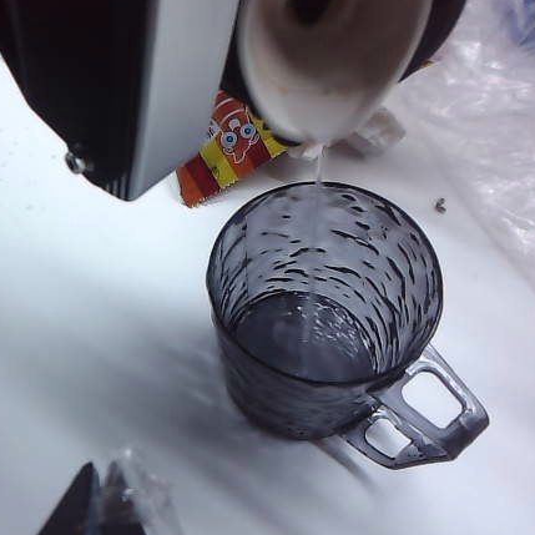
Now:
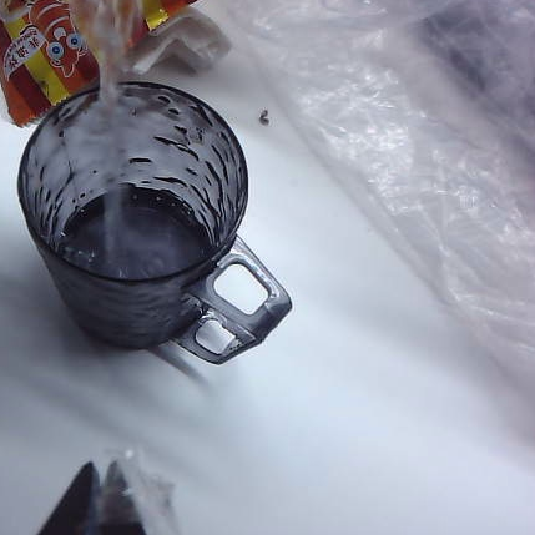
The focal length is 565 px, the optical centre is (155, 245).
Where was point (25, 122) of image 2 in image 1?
[195, 203]
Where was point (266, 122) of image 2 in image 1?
[442, 211]
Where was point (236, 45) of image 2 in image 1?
[409, 132]
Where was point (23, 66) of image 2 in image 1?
[198, 154]
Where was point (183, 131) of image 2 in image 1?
[366, 227]
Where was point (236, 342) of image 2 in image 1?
[415, 449]
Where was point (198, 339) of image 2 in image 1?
[369, 438]
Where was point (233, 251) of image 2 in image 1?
[423, 358]
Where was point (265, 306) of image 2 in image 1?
[458, 420]
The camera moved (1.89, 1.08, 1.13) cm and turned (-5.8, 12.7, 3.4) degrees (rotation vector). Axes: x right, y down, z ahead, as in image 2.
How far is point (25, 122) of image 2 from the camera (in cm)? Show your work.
In image 1: (195, 203)
Lens distortion: small
With the camera's turn undone = (195, 203) rotated by (5.8, -12.7, -3.4) degrees = (64, 145)
Parallax in x = 64 - 25 = 39 px
Pixels from centre = 64 - 155 = -91 px
Depth = (focal length * move right - pixels from centre * move ahead) / parallax = (565 * 1.89 - (-91) * 1.13) / 39 = (1067.85 - (-102.83)) / 39 = 1170.68 / 39 = 30.0 cm
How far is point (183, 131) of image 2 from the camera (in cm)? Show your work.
In image 1: (366, 227)
Lens distortion: small
With the camera's turn undone = (366, 227) rotated by (5.8, -12.7, -3.4) degrees = (230, 163)
Parallax in x = 230 - 183 = 47 px
Pixels from centre = 230 - 155 = 75 px
Depth = (focal length * move right - pixels from centre * move ahead) / parallax = (565 * 1.89 - 75 * 1.13) / 47 = (1067.85 - 84.75) / 47 = 983.1 / 47 = 20.9 cm
